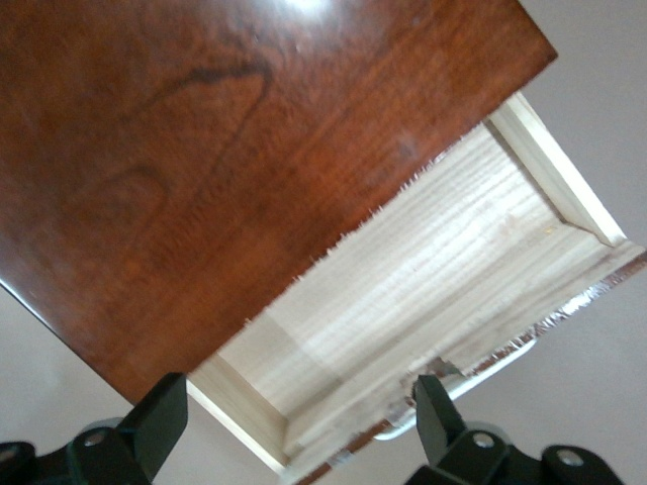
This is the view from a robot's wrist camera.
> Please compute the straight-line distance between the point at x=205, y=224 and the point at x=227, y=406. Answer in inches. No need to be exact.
7 inches
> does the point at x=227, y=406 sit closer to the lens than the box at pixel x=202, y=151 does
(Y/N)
N
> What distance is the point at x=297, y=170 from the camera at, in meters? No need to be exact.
0.23 meters
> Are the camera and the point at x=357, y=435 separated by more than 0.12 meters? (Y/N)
Y
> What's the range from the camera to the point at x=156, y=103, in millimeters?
223 millimeters
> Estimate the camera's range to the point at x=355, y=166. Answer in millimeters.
222 millimeters
